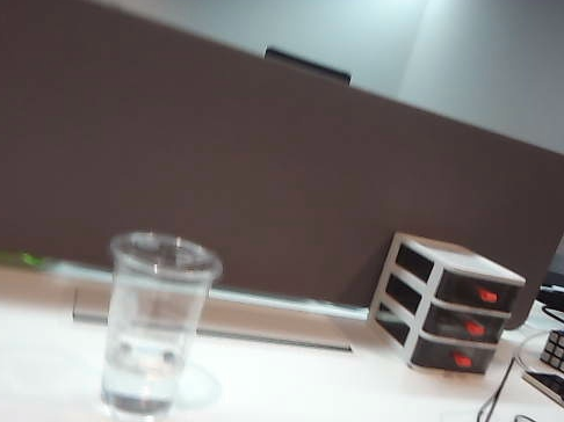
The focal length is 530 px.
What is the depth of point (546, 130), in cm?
330.8
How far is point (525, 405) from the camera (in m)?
0.723
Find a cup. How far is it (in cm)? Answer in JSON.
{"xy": [164, 273], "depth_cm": 40.8}
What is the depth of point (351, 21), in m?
3.736
